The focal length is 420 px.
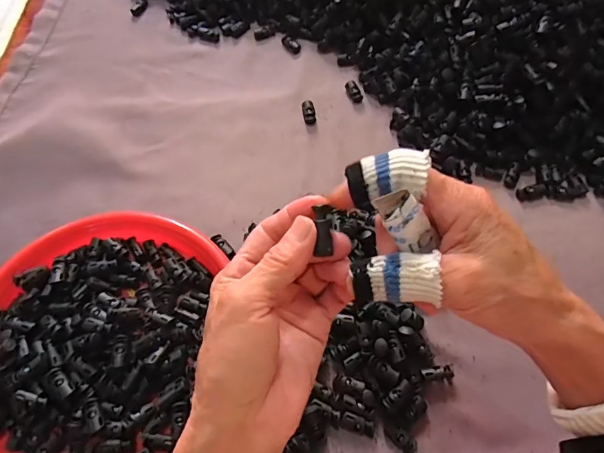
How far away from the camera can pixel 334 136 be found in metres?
0.48

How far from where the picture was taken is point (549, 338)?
209 mm

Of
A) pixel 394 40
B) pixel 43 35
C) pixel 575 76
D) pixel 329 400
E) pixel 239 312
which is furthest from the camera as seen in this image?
pixel 43 35

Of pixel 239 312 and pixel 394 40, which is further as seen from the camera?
pixel 394 40

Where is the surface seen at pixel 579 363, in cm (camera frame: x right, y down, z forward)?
(14.2, 7.0, 21.7)

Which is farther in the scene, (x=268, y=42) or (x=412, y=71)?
(x=268, y=42)

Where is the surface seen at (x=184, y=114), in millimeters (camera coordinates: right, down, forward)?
(-139, -132, 500)

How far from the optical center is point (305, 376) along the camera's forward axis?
0.742 feet

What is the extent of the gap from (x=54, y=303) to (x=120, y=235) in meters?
0.09

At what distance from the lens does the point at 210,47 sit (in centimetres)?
55.5

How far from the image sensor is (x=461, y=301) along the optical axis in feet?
0.65

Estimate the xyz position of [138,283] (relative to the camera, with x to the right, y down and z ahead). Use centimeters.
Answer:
(-15.9, 5.6, 41.2)

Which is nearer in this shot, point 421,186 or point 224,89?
point 421,186

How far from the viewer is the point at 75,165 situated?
1.560 ft

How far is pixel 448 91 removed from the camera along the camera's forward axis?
465mm

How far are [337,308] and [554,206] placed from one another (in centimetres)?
30.6

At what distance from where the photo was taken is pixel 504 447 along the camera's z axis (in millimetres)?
342

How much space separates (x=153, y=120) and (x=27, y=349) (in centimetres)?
27.3

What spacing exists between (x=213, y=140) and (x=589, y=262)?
0.41 metres

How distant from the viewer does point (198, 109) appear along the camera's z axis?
1.647 ft

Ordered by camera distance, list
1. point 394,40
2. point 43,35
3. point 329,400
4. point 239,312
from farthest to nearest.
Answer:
point 43,35 > point 394,40 > point 329,400 > point 239,312

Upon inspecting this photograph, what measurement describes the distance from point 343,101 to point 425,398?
0.33 metres

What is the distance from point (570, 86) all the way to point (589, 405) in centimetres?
34.6
